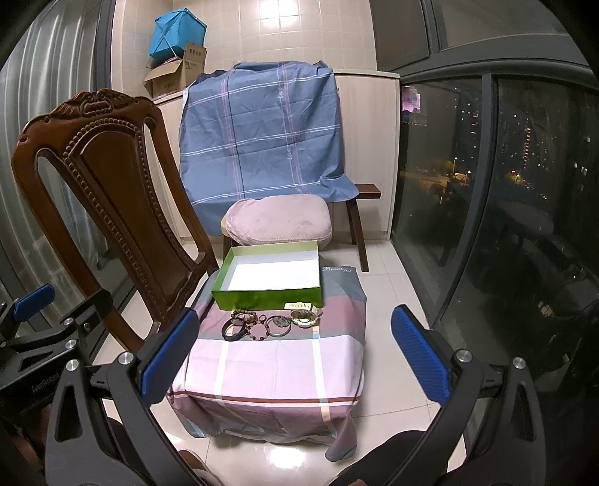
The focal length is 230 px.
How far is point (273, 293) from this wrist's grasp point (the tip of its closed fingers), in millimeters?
412

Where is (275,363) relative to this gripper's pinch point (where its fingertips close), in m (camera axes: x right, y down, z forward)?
(-0.044, 0.215, 0.305)

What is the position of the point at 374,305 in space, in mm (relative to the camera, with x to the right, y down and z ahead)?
(385, 313, 1071)

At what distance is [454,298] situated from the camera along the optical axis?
0.752m

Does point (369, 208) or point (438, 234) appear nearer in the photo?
point (438, 234)

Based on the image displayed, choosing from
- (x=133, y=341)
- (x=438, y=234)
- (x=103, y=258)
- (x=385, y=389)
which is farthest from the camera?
(x=103, y=258)

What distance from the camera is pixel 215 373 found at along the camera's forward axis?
414mm

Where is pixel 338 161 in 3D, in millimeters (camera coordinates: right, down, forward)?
(237, -454, 1218)

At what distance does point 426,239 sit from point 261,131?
1045mm

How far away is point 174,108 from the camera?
1.112 meters

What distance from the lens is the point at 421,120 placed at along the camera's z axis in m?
0.916

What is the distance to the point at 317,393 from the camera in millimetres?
365

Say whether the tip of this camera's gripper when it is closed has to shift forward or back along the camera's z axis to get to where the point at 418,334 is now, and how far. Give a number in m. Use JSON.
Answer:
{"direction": "back", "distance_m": 0.047}

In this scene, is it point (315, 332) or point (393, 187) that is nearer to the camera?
point (315, 332)

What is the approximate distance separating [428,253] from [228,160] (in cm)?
117.7

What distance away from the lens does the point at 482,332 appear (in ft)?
1.793

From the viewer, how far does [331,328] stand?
1.625 feet

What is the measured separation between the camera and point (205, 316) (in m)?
0.558

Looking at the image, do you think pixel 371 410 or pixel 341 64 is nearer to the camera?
pixel 371 410

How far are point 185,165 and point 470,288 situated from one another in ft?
4.868

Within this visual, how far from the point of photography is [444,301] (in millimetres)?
795

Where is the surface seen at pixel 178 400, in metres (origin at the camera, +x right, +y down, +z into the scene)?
(-0.261, 0.347, 0.370)

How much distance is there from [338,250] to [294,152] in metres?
0.683

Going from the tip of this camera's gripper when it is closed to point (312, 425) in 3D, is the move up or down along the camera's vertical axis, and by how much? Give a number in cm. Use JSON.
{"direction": "down", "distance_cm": 32.6}

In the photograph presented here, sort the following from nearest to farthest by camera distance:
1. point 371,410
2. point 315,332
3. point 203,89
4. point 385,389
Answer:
point 315,332
point 371,410
point 385,389
point 203,89

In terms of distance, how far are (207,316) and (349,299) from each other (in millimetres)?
374

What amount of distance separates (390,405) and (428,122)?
3.994ft
